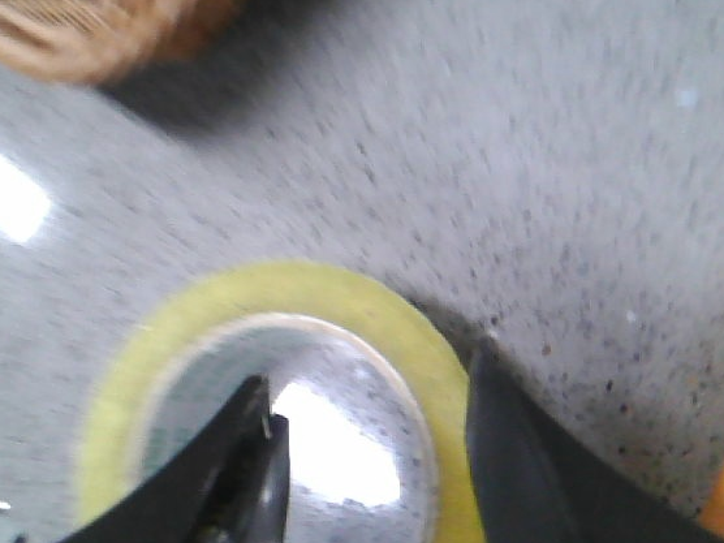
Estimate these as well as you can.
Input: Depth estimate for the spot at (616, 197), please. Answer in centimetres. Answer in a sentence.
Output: The depth is 20.7 cm.
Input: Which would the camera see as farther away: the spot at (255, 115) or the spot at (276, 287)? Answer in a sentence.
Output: The spot at (255, 115) is deeper.
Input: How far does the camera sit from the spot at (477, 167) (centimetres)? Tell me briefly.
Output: Looks like 21.8 cm.
